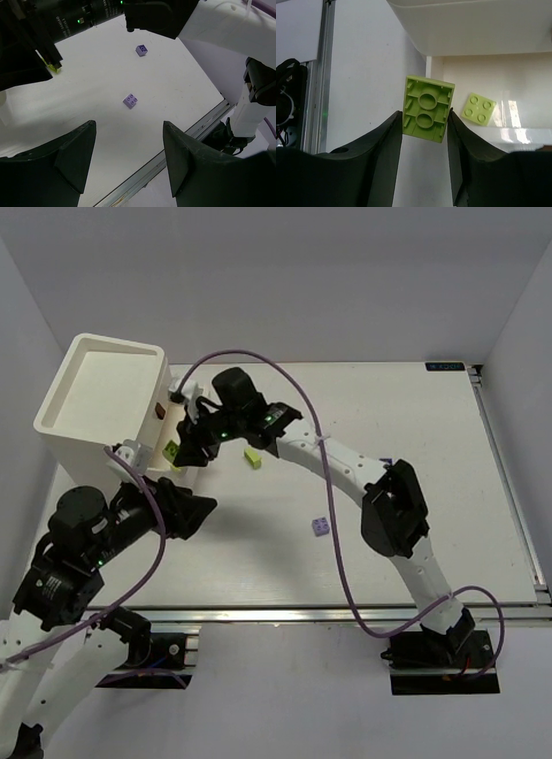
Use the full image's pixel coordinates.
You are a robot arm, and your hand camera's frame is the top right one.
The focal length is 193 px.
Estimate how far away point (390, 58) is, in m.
0.39
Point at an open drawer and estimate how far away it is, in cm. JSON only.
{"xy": [522, 136], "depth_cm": 16.5}
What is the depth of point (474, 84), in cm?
24.7
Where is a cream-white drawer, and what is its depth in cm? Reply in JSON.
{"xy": [541, 81], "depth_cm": 23.0}
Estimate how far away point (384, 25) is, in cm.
41.6
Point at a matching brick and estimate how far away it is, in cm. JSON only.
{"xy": [479, 109], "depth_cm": 22.2}
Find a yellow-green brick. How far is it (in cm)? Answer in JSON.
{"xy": [428, 105], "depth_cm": 13.4}
